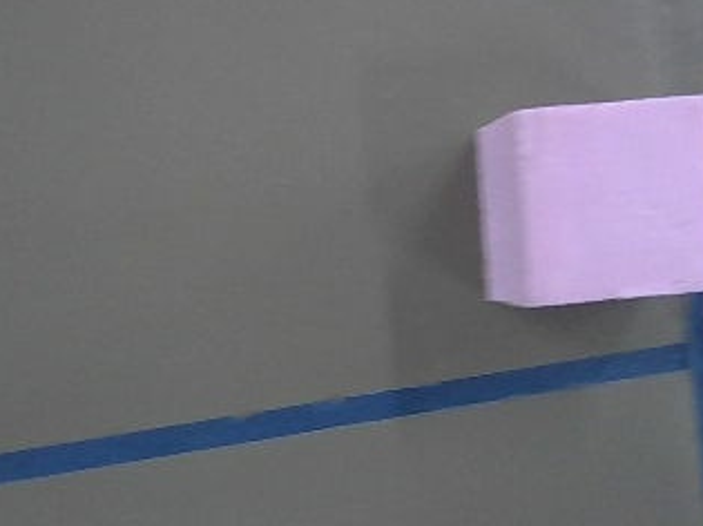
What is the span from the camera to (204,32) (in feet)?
1.168

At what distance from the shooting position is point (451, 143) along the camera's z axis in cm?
36.4

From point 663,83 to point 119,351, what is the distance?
214 millimetres

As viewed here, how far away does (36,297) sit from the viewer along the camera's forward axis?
0.351 metres

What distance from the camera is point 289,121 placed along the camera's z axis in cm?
35.9

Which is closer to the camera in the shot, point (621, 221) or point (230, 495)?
point (621, 221)

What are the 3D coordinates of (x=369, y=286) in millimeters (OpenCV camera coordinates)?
(6, 8, 362)

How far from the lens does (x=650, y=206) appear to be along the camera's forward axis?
1.025ft

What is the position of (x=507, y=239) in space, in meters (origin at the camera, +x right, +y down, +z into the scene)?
(0.050, -0.008, 0.332)

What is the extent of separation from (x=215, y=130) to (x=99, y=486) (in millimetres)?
125

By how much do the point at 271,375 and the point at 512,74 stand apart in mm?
136

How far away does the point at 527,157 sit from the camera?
309 millimetres

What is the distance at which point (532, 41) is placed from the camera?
36.6 cm

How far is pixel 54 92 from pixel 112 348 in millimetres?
88

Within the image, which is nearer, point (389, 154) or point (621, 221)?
point (621, 221)

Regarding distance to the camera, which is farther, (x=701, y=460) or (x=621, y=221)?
(x=701, y=460)

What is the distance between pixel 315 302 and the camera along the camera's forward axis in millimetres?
360

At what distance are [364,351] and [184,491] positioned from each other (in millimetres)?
76

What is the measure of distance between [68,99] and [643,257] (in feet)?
0.642

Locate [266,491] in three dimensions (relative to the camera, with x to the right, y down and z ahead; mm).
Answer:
(-28, 77, 358)

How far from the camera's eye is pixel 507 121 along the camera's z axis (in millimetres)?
317
